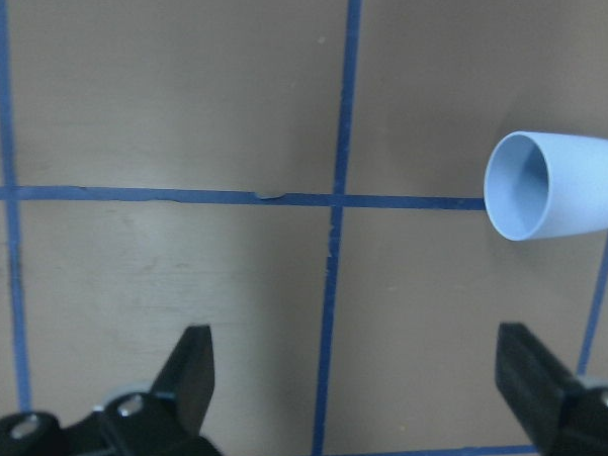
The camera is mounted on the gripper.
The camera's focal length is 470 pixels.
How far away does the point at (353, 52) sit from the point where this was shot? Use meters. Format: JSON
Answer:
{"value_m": 0.343}
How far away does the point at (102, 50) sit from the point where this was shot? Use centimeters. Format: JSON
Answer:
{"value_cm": 32.9}
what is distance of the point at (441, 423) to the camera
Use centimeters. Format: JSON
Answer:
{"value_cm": 43.0}
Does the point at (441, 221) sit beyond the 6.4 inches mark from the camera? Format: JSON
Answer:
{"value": true}
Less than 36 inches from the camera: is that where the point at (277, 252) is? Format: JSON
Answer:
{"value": true}
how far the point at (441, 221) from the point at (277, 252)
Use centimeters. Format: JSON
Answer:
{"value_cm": 13.5}
